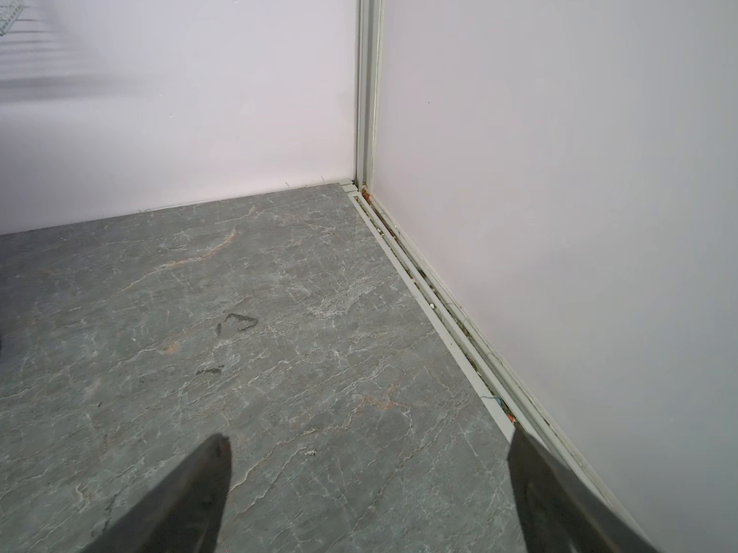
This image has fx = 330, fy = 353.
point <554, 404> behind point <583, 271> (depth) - 70 mm
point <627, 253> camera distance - 260 mm
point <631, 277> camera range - 262 mm
